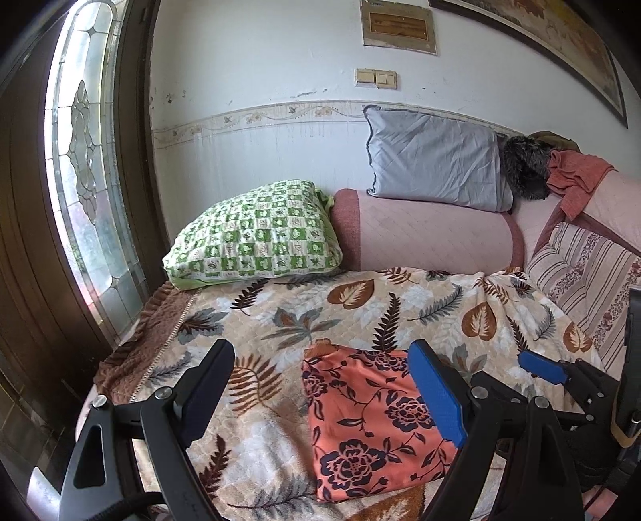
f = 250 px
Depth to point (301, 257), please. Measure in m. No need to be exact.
0.68 metres.
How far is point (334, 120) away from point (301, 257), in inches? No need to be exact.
25 inches.
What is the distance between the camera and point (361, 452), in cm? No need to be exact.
25 centimetres.
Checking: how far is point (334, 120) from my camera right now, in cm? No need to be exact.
86 centimetres.
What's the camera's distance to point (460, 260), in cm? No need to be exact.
78 centimetres.
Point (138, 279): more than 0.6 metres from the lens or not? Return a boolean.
True
